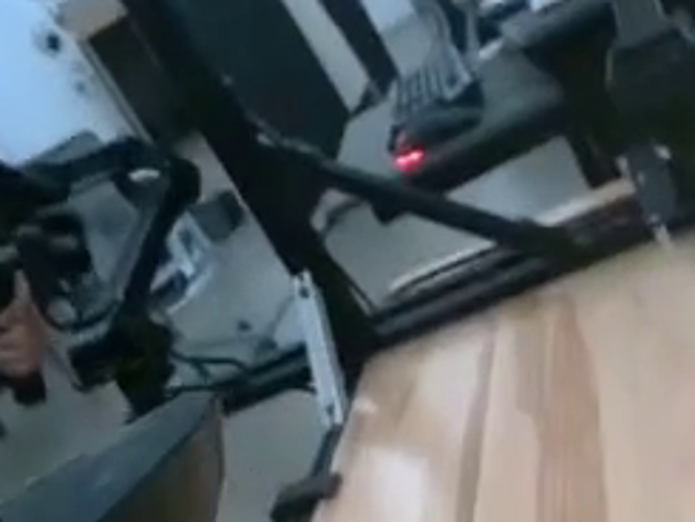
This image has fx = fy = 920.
distance camera the spot at (350, 316)
Report lengths in cm.
=> 90.5 centimetres.
Depth of the spot at (299, 154) from the viewer? Report lengths in cm.
=> 84.5 centimetres.
Tell me how far into the scene the spot at (390, 475) sits, measured from the camera. Report lengths in cm.
=> 69.1 centimetres.
Please tell me the depth of the spot at (693, 361) as seen from the camera. Report lengths in cm.
=> 60.7 centimetres.
Report the depth value at the spot at (324, 239). Report lengths in cm.
=> 88.1 centimetres.
What's the distance from my viewpoint to the spot at (514, 112)? Report lengths in cm.
=> 118.1 centimetres.
What is the distance between the camera and the spot at (685, 72)? Report lengths in cm.
=> 73.1 centimetres.
What distance is there between the spot at (390, 475) and the spot at (693, 361)? Report lengths in cm.
=> 23.7 centimetres.
